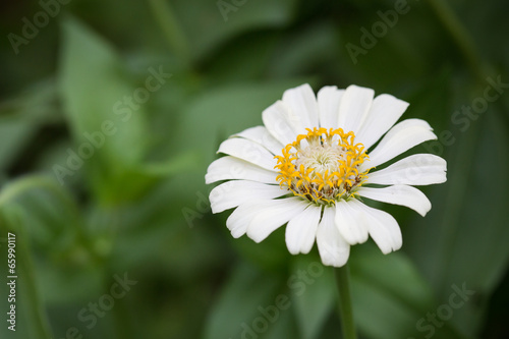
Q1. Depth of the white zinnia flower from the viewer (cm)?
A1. ~22.4 cm

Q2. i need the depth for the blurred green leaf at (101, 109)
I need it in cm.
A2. ~32.6 cm

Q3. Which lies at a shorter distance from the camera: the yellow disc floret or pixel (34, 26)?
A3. the yellow disc floret

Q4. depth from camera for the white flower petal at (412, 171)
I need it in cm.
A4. ~20.9 cm

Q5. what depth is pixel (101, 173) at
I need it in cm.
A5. ~31.1 cm

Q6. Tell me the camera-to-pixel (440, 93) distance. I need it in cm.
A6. ~27.2 cm

